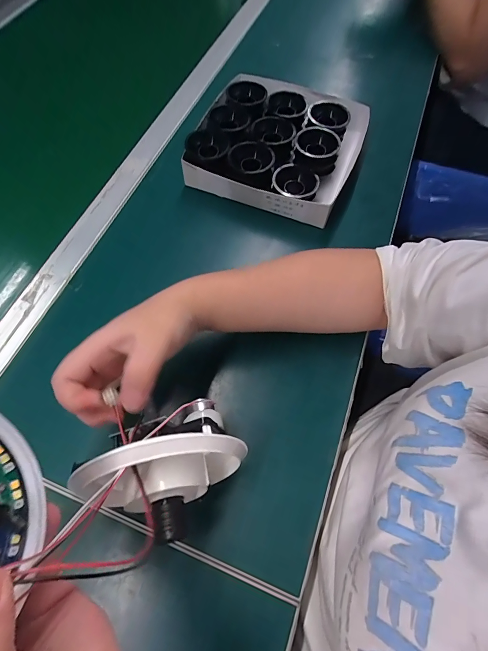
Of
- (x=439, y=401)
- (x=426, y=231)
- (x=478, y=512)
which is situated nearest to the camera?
(x=478, y=512)

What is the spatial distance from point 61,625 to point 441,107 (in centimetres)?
96.3

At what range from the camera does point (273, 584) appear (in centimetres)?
27.9

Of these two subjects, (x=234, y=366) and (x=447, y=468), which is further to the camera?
(x=234, y=366)

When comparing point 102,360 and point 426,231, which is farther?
point 426,231

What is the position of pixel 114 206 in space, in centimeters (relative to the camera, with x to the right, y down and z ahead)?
(-17.5, -16.0, 45.0)

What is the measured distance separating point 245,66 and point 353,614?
90.9cm

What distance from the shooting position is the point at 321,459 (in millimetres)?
324

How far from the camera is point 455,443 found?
0.22m

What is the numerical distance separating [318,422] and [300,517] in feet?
0.29

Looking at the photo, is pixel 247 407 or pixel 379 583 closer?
pixel 379 583

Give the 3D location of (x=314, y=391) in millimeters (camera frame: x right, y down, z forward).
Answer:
(73, 68, 347)

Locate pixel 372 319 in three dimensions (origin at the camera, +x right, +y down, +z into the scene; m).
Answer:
(0.129, -0.006, 0.337)

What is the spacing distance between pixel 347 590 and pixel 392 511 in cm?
6.2

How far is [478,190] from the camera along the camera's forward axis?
27.57 inches

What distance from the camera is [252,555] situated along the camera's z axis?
290mm

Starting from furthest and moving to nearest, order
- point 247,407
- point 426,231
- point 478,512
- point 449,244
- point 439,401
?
point 426,231, point 247,407, point 449,244, point 439,401, point 478,512

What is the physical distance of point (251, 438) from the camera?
33.1 centimetres

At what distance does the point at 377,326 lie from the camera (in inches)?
13.62

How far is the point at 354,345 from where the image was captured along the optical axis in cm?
35.8

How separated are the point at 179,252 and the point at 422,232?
2.094ft

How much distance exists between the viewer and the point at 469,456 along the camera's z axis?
0.663 feet

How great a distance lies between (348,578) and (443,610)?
0.242 feet
